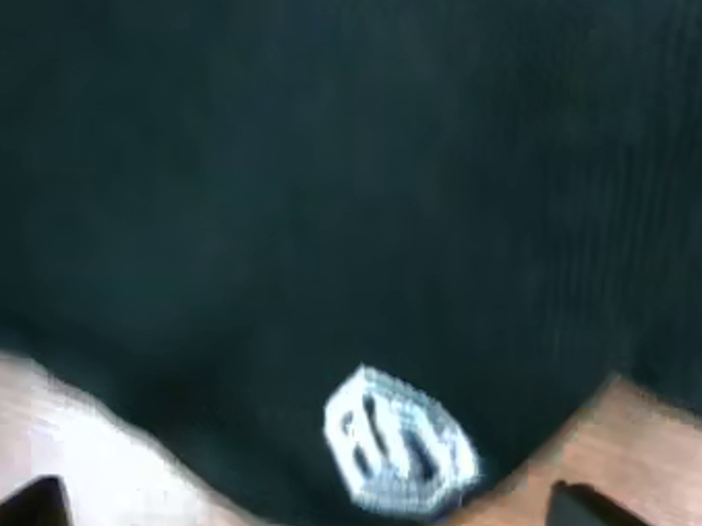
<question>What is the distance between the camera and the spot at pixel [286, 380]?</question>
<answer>122 millimeters</answer>
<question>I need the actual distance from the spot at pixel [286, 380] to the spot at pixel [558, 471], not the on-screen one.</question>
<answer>48 millimeters</answer>
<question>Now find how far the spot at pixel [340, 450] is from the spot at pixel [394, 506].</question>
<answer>14 millimeters</answer>
